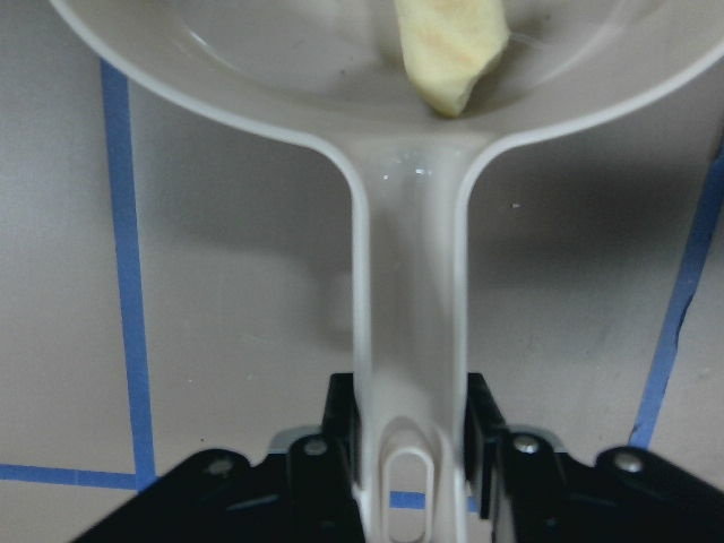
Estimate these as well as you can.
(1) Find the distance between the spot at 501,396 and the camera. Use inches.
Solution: 9.6 inches.
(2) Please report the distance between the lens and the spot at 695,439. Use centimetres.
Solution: Approximately 25.2 centimetres.
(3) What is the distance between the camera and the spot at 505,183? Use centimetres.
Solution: Maybe 21.1 centimetres.
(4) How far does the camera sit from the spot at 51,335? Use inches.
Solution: It's 9.2 inches away.
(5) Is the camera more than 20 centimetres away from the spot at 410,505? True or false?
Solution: True.
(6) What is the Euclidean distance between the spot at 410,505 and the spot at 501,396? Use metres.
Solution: Estimated: 0.074 metres.
